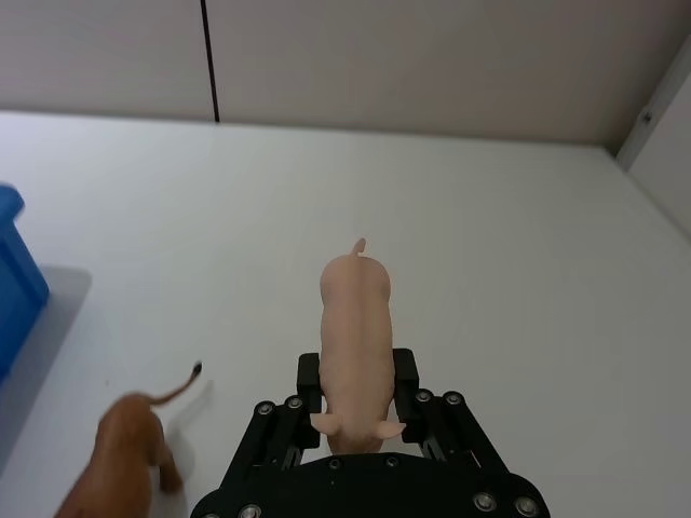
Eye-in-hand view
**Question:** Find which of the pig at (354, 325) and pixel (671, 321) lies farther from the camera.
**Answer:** pixel (671, 321)

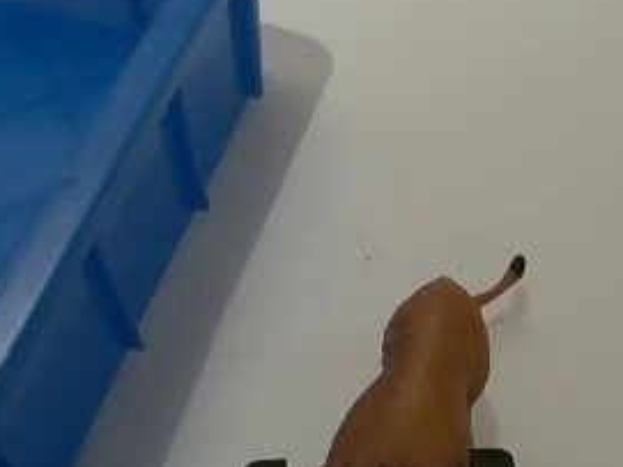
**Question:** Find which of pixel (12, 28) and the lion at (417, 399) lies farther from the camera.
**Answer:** pixel (12, 28)

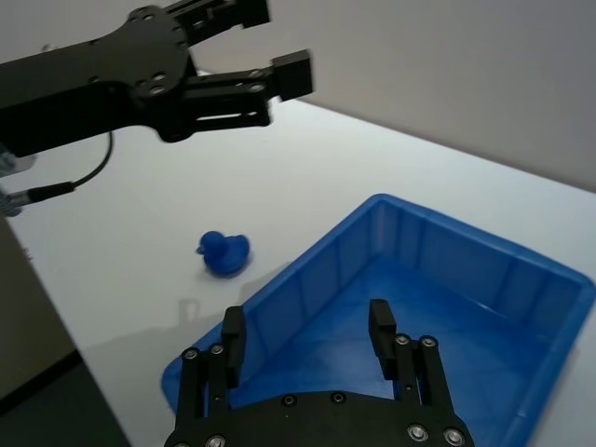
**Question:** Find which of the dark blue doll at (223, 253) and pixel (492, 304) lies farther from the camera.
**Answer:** the dark blue doll at (223, 253)

